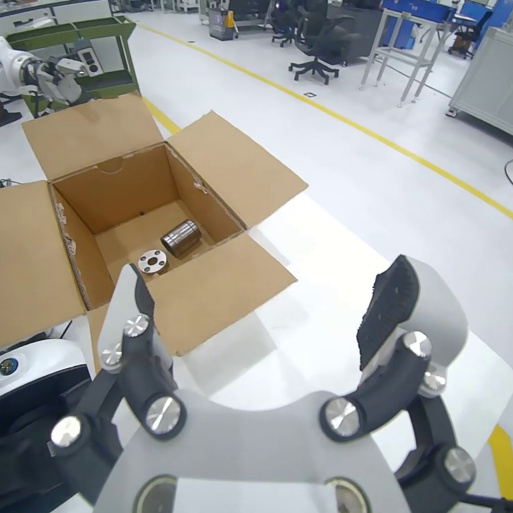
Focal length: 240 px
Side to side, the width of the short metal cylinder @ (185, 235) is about 5.2 cm.
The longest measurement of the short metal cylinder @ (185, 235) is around 7.7 cm.
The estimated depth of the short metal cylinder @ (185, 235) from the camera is 49.4 cm.
